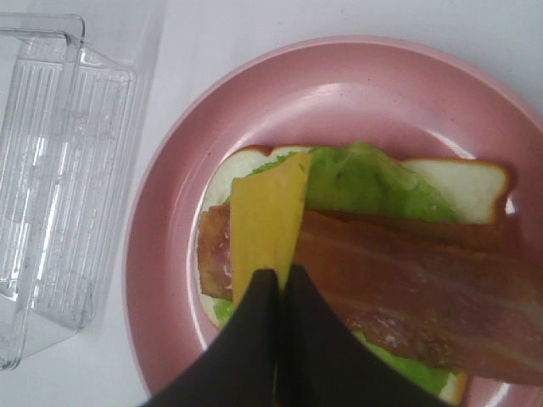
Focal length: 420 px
What distance separates pixel column 417, row 262 from the camera? In cm, please. Roughly is fine. Just the number.
Answer:
15
which is nearer, pixel column 499, row 375 or pixel column 58, row 264
Answer:
pixel column 499, row 375
how far away is pixel column 242, row 84 from the camera in this shot
In cm, please. Roughly is fine. Just the number.
Answer:
20
How far away does pixel column 58, row 321 sit from the point where this was shot? In cm, please. Roughly is fine. Just the number.
Answer:
27
Out of pixel column 74, row 323 and pixel column 209, row 342, which one is the farther away?
Answer:
pixel column 74, row 323
